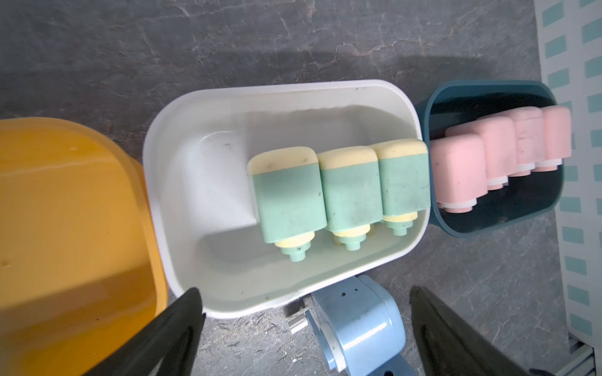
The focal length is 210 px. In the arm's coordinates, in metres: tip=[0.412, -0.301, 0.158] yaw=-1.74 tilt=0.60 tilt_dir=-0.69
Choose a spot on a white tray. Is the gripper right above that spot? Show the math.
White tray: pixel (196, 136)
Going straight down, the gripper lands at: (261, 238)
Offset right in the picture ≈ -0.063 m
Offset up in the picture ≈ 0.097 m
Picture right, in the arm's axes = (cos(yaw), sin(yaw)) = (cos(-1.74), sin(-1.74)) = (-0.168, -0.986)
Picture up, in the arm's axes = (-sin(yaw), cos(yaw)) = (0.986, -0.168)
Move = offset right × picture right + offset up × picture up = -0.063 × (-0.168, -0.986) + 0.097 × (0.986, -0.168) = (0.106, 0.046) m
Goal = tip + move = (0.412, -0.301) + (0.106, 0.046) = (0.518, -0.255) m
Distance to move = √(0.106² + 0.046²) = 0.116 m
Lined up (within 0.02 m)? 0.116 ≥ 0.02, so no
